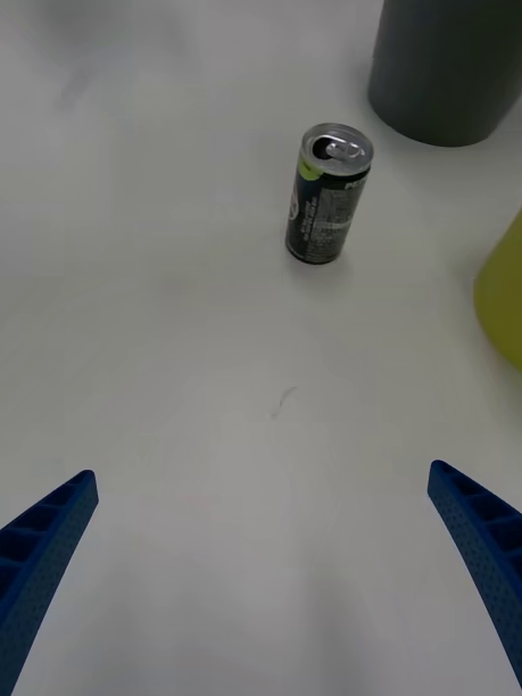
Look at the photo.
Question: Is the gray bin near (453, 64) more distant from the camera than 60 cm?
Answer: No.

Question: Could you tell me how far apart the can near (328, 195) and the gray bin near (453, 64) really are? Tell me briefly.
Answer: 21.5 cm or so.

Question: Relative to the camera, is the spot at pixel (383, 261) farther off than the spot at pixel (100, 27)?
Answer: No.

